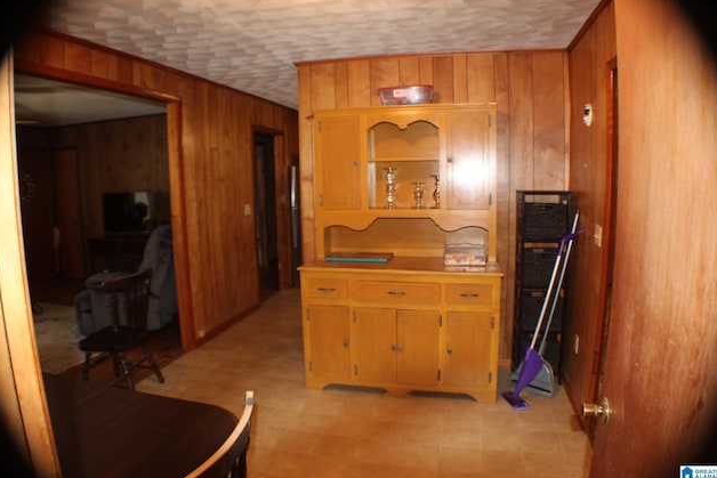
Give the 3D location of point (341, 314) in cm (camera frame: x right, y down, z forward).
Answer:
(-12, 53, 298)

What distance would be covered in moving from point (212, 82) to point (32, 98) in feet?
7.25

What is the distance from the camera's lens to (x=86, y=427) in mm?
1293

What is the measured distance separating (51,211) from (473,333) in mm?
7077

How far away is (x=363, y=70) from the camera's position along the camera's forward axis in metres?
3.34

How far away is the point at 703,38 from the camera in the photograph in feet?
1.95

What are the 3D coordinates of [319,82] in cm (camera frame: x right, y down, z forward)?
(-32, -126, 344)

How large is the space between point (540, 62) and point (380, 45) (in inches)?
46.4

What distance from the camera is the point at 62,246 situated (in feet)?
22.8

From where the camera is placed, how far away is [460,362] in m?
2.82

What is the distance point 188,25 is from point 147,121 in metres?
4.05

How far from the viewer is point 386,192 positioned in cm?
333

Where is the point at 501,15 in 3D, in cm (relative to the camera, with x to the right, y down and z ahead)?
(84, -131, 250)

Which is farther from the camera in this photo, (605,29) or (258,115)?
(258,115)

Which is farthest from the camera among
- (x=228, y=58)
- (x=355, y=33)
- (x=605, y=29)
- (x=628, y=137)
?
(x=228, y=58)

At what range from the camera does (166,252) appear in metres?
4.07

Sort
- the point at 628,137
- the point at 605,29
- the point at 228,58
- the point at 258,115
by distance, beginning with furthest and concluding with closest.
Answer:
the point at 258,115, the point at 228,58, the point at 605,29, the point at 628,137

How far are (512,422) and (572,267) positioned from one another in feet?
3.68

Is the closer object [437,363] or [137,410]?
[137,410]

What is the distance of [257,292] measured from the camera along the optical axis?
5114mm

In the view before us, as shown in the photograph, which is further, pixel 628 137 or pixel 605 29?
pixel 605 29

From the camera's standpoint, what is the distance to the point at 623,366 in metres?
0.87

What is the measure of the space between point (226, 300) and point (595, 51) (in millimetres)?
3793
